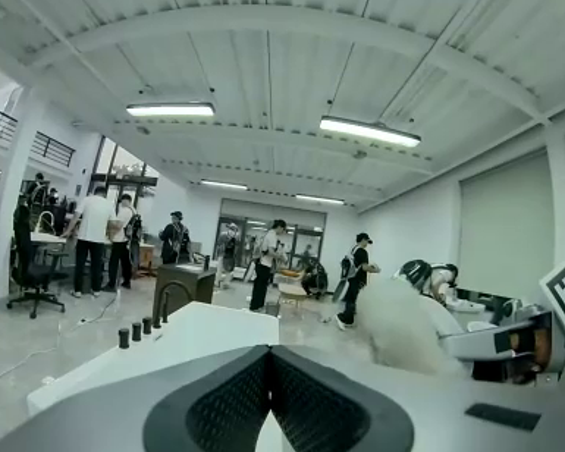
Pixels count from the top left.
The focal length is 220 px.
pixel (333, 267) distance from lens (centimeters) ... 547.2
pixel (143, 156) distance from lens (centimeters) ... 407.0
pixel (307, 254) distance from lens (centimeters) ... 549.2
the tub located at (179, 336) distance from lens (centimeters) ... 113.3
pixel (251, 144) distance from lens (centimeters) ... 377.5
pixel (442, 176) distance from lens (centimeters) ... 334.3
